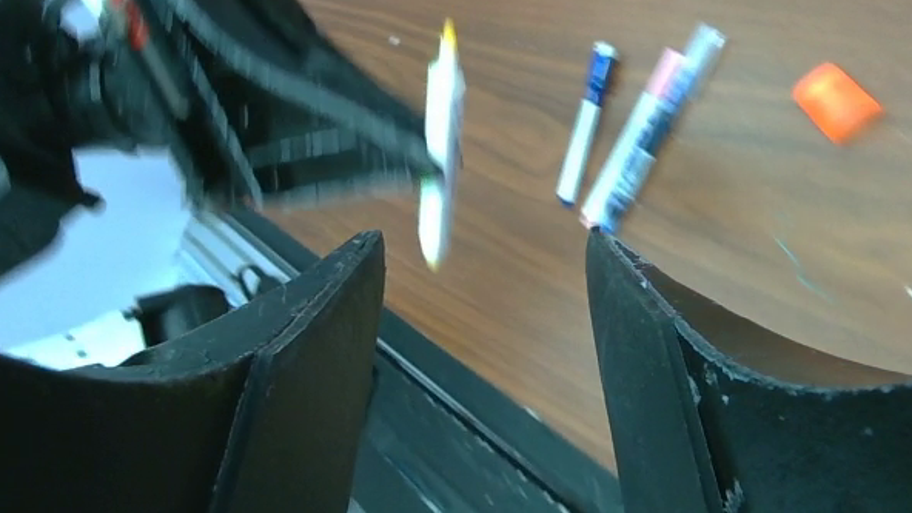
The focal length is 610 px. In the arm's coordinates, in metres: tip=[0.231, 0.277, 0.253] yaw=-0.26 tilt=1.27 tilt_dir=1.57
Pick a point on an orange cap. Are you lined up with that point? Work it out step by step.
Orange cap: at (826, 93)
Spot straight below the gripper: (770, 305)
Offset right in the picture ≈ 0.046 m
Offset up in the picture ≈ 0.102 m
Picture right, in the arm's axes = (cos(yaw), sin(yaw)) = (cos(-0.26), sin(-0.26)) = (0.966, -0.257)
Picture up, in the arm's axes = (-sin(yaw), cos(yaw)) = (0.257, 0.966)
Move = offset right × picture right + offset up × picture up = 0.046 × (0.966, -0.257) + 0.102 × (0.257, 0.966) = (0.071, 0.087) m
Target = tip + move = (0.231, 0.277) + (0.071, 0.087) = (0.302, 0.364) m
Length of the move = √(0.071² + 0.087²) = 0.112 m
Lined up (within 0.02 m)? 0.112 ≥ 0.02, so no
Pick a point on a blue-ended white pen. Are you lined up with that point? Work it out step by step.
Blue-ended white pen: at (604, 54)
Spot straight below the gripper: (770, 305)
Offset right in the picture ≈ -0.076 m
Offset up in the picture ≈ 0.164 m
Picture right, in the arm's axes = (cos(yaw), sin(yaw)) = (cos(-0.26), sin(-0.26)) = (0.966, -0.257)
Picture up, in the arm's axes = (-sin(yaw), cos(yaw)) = (0.257, 0.966)
Move = offset right × picture right + offset up × picture up = -0.076 × (0.966, -0.257) + 0.164 × (0.257, 0.966) = (-0.031, 0.178) m
Target = tip + move = (0.231, 0.277) + (-0.031, 0.178) = (0.200, 0.455) m
Length of the move = √((-0.031)² + 0.178²) = 0.181 m
Lined up (within 0.02 m)? 0.181 ≥ 0.02, so no
